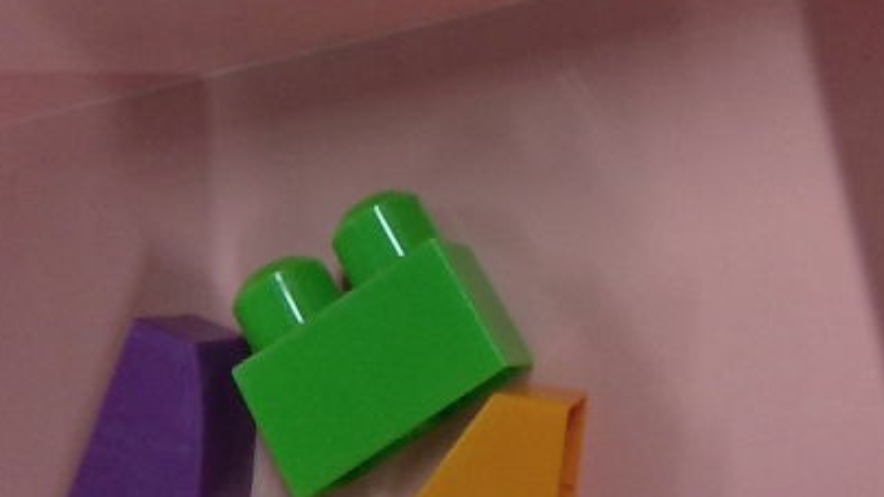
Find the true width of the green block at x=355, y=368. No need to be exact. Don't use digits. Three inches
